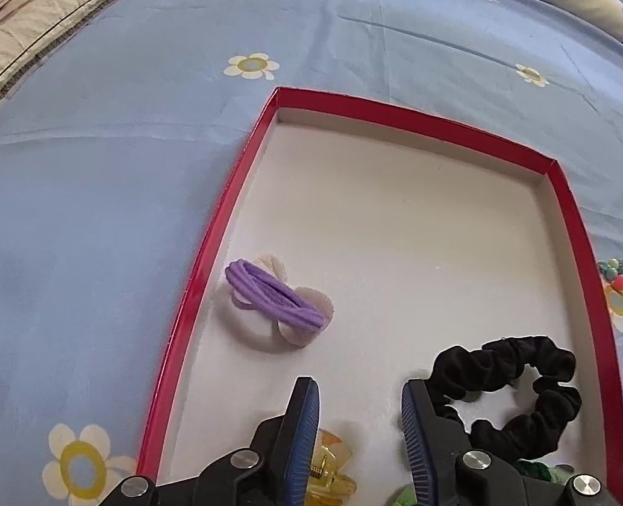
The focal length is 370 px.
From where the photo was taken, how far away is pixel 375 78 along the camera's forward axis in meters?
0.295

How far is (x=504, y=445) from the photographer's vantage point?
127 millimetres

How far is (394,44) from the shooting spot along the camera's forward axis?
1.104 ft

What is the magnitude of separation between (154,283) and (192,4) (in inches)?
15.05

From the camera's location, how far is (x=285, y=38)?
0.321 meters

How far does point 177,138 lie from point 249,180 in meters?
0.071

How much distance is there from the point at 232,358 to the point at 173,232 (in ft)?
0.256

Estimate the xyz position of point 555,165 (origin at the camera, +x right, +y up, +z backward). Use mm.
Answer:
(178, 71, -229)

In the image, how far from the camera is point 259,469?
72mm

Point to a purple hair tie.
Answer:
(278, 300)

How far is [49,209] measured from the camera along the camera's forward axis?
0.197 meters

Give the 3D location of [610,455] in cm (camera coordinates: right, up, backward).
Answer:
(14.6, -9.7, -11.8)

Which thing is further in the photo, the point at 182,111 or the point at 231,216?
the point at 182,111

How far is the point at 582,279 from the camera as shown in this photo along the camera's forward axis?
181mm

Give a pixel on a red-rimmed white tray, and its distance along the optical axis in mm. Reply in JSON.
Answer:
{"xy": [582, 237], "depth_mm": 191}

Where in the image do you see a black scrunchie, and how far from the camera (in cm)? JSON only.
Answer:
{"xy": [510, 391], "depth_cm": 15.6}

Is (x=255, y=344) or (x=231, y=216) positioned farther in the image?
(x=231, y=216)

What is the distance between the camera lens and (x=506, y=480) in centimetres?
6.0

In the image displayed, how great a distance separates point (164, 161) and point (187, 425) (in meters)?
0.160

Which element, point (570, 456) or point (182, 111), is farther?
point (182, 111)
